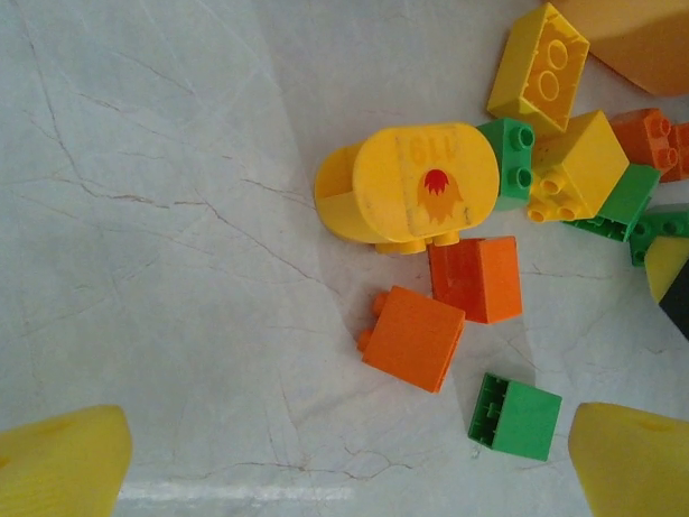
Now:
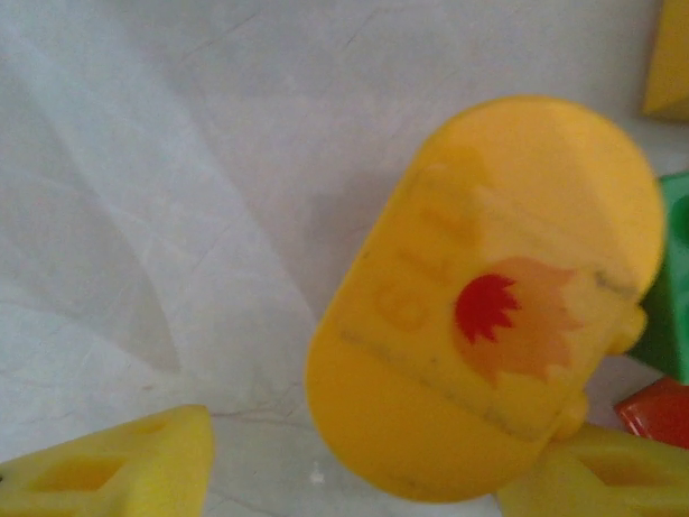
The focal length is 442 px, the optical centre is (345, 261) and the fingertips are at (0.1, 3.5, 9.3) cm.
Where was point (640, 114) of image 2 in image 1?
[483, 111]
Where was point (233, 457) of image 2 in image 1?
[270, 217]
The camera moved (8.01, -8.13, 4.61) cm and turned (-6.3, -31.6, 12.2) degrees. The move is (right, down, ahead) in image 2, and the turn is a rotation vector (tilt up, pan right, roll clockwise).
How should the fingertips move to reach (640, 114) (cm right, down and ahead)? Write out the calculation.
Same point in image 1: (483, 111)
Lens distortion: small
Corrected for the turn = (483, 111) rotated by (6.3, 31.6, -12.2) degrees = (803, -100)
Shift in y = -100 - 114 = -214 px
Pixels from centre = -100 - 261 = -361 px
Depth = (focal length * move down - pixels from centre * move ahead) / shift = (442 * (-8.13) - (-361) * 4.61) / (-214) = (-3593.46 - (-1664.21)) / (-214) = -1929.25 / (-214) = 9.0 cm
Right of the camera = (x - centre x) * depth / focal length = (640 - 345) * 9.0 / 442 = 6.0 cm
Down from the camera = (y - centre y) * depth / focal length = (114 - 261) * 9.0 / 442 = -3.0 cm
Offset = (right, down, depth) - fingertips = (6.0, -3.0, 9.0) - (0.1, 3.5, 9.3) = (5.9, -6.5, -0.3) cm
Between the fingers? no
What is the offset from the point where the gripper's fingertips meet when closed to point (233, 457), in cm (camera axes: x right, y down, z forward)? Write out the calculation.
Same point in image 1: (270, 217)
Lens distortion: small
Corrected for the turn = (270, 217) rotated by (6.3, 31.6, -12.2) degrees = (508, 153)
Shift in y = 153 - 457 = -304 px
Pixels from centre = 153 - 261 = -108 px
Depth = (focal length * move down - pixels from centre * move ahead) / shift = (442 * (-8.13) - (-108) * 4.61) / (-304) = (-3593.46 - (-497.88)) / (-304) = -3095.58 / (-304) = 10.2 cm
Right of the camera = (x - centre x) * depth / focal length = (233 - 345) * 10.2 / 442 = -2.6 cm
Down from the camera = (y - centre y) * depth / focal length = (457 - 261) * 10.2 / 442 = 4.5 cm
Offset = (right, down, depth) - fingertips = (-2.6, 4.5, 10.2) - (0.1, 3.5, 9.3) = (-2.7, 1.0, 0.9) cm
Between the fingers? maybe
